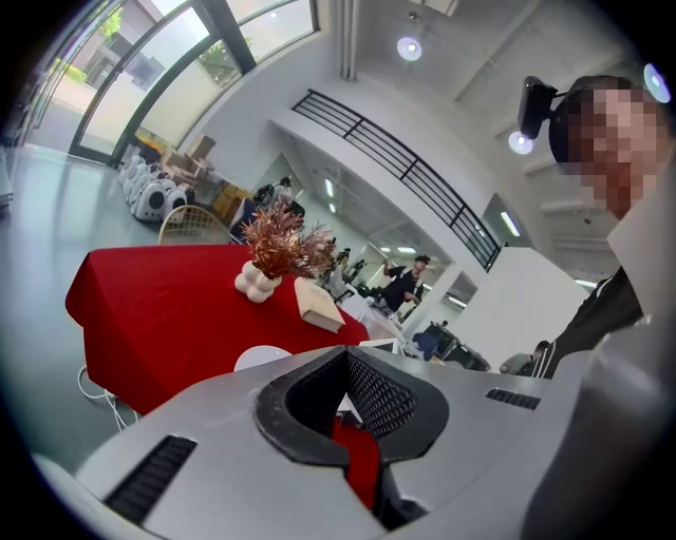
nearer of the spot at pixel <437, 223> and the plate at pixel <260, 358>:
the plate at pixel <260, 358>
nearer of the spot at pixel <210, 374> and the spot at pixel <484, 266>:
the spot at pixel <210, 374>
nearer of the spot at pixel <330, 164> and the spot at pixel <354, 160>:
the spot at pixel <354, 160>
